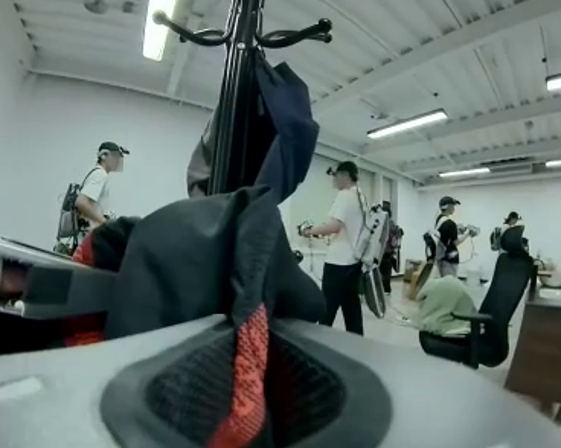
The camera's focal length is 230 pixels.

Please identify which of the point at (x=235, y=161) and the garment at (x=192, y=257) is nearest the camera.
the garment at (x=192, y=257)
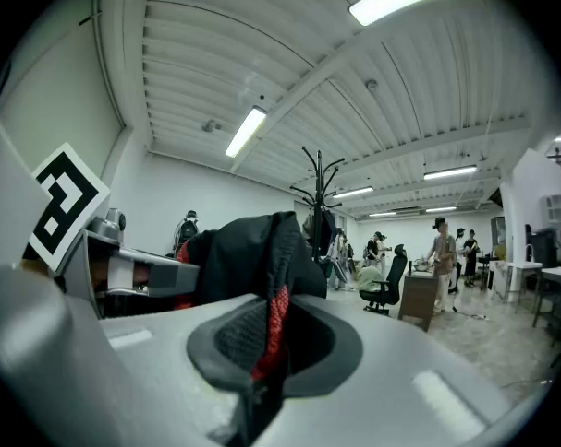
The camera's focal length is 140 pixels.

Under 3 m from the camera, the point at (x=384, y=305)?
yes
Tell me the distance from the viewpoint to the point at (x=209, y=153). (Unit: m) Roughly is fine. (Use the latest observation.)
~2.7 m
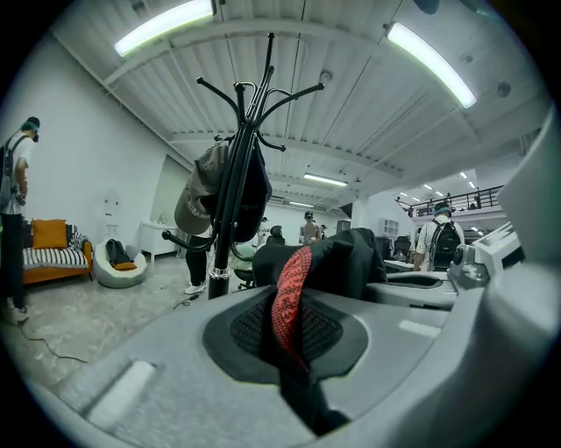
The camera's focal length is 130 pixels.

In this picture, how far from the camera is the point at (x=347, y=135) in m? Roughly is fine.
~2.0 m
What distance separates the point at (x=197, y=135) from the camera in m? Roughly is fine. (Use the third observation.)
~2.3 m
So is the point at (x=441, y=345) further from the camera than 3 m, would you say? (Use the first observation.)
no
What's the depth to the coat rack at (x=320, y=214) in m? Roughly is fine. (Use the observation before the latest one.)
~0.8 m
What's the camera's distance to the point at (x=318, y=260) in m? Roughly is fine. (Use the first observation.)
~3.8 m
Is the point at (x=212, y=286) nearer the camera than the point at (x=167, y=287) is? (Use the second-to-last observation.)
no
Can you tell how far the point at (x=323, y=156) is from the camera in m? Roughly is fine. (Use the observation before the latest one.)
~2.7 m
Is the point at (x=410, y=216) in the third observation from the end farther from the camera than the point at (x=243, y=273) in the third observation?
yes
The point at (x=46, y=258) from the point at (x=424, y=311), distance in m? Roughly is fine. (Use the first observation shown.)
~2.0 m
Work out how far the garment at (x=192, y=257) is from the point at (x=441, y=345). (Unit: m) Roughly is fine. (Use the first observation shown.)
~1.8 m
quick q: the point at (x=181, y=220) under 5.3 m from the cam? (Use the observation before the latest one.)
yes
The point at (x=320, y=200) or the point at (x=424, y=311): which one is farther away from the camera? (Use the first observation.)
the point at (x=320, y=200)
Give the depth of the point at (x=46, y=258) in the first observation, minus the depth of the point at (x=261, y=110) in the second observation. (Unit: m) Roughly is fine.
-1.3 m
